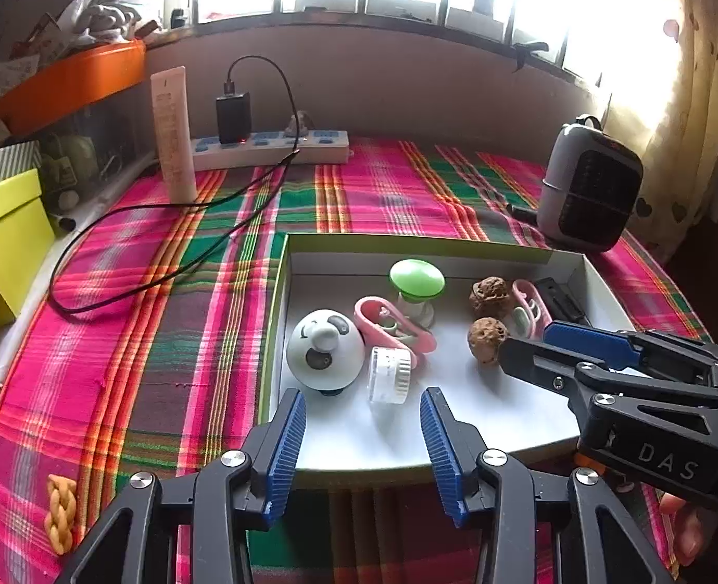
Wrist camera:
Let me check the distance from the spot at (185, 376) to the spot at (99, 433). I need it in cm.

Best guess: 6.8 centimeters.

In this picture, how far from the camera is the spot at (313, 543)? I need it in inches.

Depth: 4.2 inches.

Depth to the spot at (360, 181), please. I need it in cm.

It's roughly 35.0 centimeters from the lens.

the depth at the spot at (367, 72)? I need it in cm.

44.5 centimeters, roughly.

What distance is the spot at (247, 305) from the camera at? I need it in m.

Somewhere near 0.203 meters.

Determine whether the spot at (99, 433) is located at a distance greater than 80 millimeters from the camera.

yes

